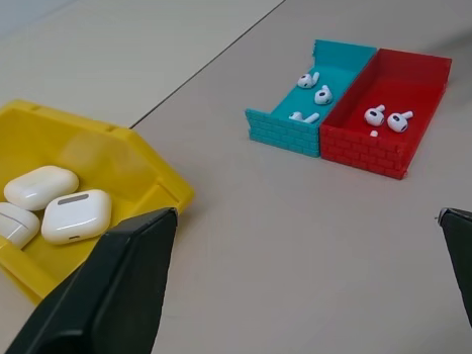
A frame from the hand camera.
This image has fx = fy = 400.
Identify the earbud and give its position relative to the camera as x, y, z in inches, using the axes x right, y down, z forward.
(4.4, -2.8, 13.7)
